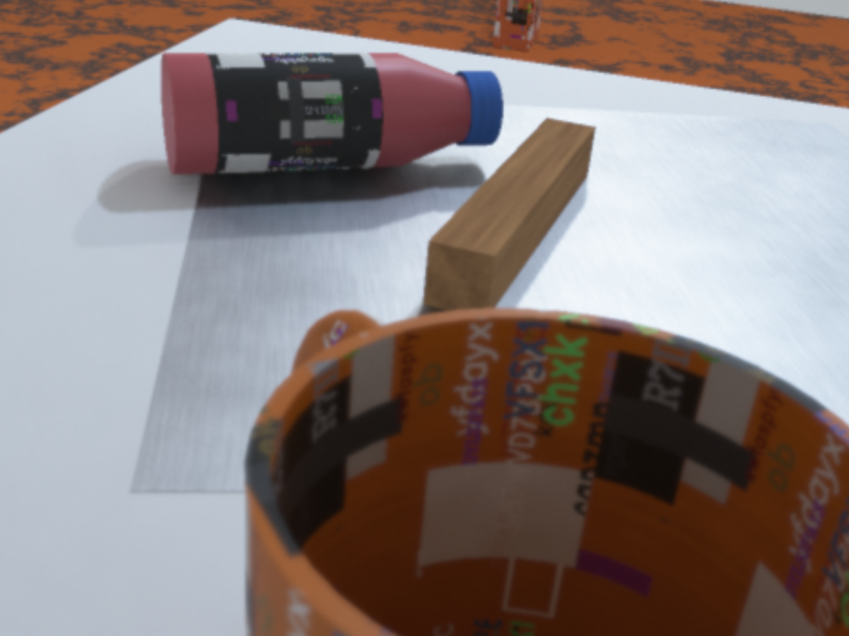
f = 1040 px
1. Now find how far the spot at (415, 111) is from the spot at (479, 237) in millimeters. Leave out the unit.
100
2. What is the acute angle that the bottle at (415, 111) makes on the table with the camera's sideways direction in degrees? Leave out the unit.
19
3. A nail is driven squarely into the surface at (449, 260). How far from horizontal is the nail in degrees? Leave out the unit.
0
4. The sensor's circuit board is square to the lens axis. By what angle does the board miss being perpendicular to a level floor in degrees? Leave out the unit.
28
